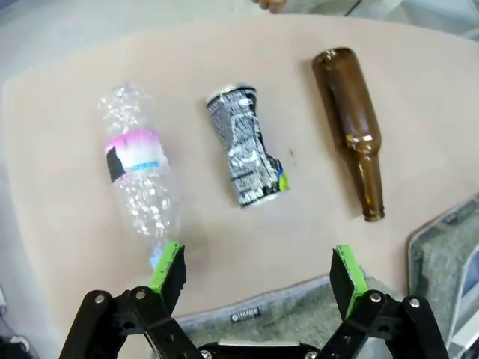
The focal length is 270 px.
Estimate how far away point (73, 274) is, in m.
0.246
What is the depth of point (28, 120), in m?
0.235
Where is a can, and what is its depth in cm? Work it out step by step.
Pixel: (258, 177)
Edge pixels: (226, 86), (266, 200)
Size in pixels = sqrt((266 - 226)^2 + (200 - 86)^2) = 121 px
Actual size: about 10.7 cm
Depth = focal length * actual size / size in pixels = 270 * 10.7 / 121 = 23.9 cm
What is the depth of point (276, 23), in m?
0.291
